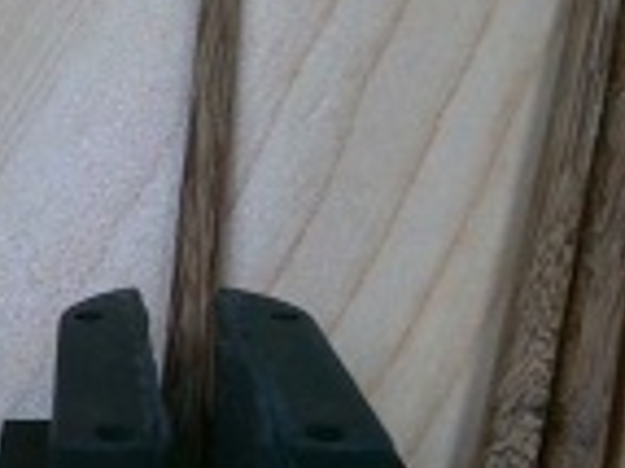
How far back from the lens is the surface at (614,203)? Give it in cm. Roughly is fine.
Around 12 cm.
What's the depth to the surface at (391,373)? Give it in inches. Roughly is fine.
About 5 in.
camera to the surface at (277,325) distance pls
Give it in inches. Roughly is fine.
I'd say 4 in.
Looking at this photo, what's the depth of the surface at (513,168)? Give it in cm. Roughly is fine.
Its depth is about 13 cm.
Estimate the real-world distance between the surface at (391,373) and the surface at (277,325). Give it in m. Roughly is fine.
0.03 m or so.
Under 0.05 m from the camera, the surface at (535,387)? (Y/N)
N
